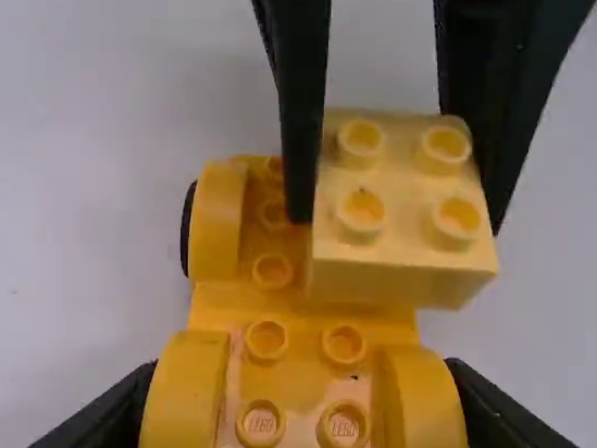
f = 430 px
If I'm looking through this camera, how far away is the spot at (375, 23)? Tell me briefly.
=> Roughly 8.2in.
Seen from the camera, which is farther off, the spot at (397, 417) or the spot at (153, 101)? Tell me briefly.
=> It's the spot at (153, 101).
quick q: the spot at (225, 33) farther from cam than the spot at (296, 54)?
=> yes
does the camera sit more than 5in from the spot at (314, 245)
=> no
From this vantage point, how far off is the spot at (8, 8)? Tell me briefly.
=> Around 7.2in.
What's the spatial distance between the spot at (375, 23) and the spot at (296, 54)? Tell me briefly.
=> Best guess: 6.2in.
